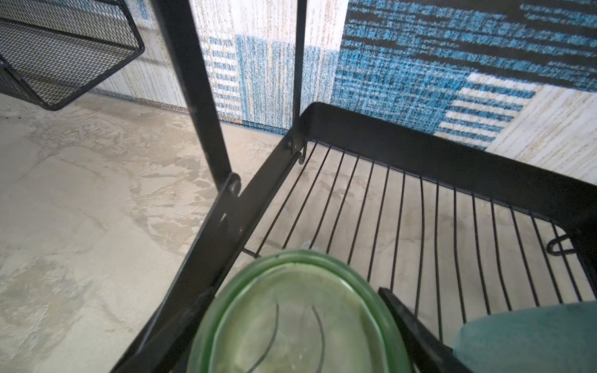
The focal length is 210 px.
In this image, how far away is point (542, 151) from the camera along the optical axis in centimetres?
25.7

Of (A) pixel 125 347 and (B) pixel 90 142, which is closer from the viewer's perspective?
(A) pixel 125 347

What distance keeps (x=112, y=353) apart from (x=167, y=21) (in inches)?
8.07

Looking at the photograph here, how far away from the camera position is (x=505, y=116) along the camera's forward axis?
243 millimetres

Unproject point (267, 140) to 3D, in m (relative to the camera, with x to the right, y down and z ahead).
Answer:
(-0.039, -0.059, 0.302)

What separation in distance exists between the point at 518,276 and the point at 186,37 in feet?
0.98

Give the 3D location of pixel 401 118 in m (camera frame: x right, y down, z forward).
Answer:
(0.141, -0.082, 0.278)

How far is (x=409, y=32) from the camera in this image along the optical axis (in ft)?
0.71

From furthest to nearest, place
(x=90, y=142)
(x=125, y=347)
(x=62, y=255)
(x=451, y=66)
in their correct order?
1. (x=90, y=142)
2. (x=451, y=66)
3. (x=62, y=255)
4. (x=125, y=347)

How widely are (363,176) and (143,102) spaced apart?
35.7cm

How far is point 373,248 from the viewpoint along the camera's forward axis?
7.89 inches

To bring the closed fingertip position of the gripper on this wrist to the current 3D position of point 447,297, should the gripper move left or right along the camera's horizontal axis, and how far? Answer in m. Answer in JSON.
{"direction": "right", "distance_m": 0.130}

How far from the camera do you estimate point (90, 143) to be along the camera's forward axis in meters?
0.28

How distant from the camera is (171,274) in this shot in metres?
0.18

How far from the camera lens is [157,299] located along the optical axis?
17.2cm

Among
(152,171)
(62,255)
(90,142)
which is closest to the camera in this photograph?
(62,255)

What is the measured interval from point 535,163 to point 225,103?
0.43 m

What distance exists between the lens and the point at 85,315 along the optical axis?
0.535 feet

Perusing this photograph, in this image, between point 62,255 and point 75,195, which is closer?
point 62,255

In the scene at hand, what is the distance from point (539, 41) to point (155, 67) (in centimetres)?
45.6

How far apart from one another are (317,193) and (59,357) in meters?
0.24

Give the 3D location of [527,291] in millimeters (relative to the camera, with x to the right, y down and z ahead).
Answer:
(207, 88, 186)

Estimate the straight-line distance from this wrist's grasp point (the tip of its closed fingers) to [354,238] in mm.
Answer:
124

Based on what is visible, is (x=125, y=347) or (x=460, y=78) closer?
(x=125, y=347)

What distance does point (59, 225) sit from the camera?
0.675 ft

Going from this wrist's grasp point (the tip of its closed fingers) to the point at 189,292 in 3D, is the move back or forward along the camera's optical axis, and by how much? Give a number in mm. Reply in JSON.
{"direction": "forward", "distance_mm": 17}

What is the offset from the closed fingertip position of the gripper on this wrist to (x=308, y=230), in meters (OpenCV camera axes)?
(0.014, -0.007, 0.120)
